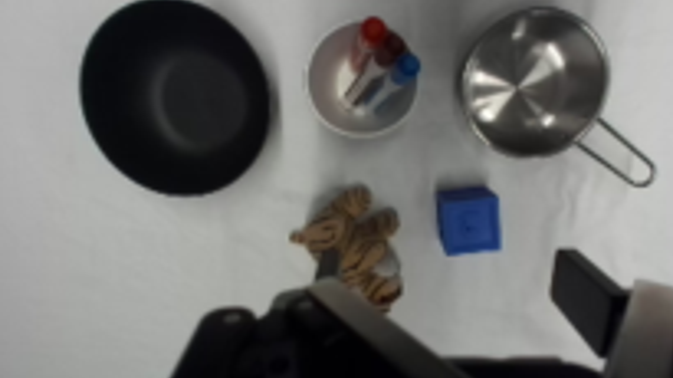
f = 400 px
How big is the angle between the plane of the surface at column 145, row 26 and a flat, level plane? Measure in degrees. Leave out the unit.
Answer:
63
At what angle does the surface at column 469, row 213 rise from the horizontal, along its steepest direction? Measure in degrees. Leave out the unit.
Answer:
8
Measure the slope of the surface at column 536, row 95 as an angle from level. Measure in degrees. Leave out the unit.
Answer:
1
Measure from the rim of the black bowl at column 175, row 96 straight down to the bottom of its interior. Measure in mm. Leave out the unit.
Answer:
52
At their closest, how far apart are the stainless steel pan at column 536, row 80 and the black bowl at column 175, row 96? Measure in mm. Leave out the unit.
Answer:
194
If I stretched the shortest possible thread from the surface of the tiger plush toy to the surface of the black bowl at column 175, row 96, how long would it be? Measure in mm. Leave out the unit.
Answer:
80
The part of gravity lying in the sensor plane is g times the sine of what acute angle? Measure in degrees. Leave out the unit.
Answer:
13
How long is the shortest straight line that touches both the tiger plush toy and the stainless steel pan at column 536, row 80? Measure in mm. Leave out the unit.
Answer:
122
